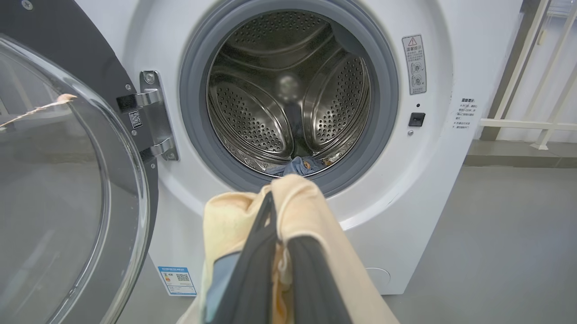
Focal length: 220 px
measured depth of the point at (x=523, y=242) - 69.8 cm
the point at (x=163, y=63) to the point at (x=492, y=261) dist - 96.9 cm
the point at (x=380, y=171) z-depth - 39.7 cm
the point at (x=533, y=99) to the point at (x=523, y=242) dist - 97.6 cm
distance between the point at (x=492, y=186) and the point at (x=380, y=171) - 98.8 cm
depth reading for the point at (x=129, y=246) - 22.2 cm
the point at (x=163, y=63) distance from viewpoint - 30.6 cm
camera range gap the point at (x=533, y=99) over the point at (x=492, y=186) - 18.2 cm
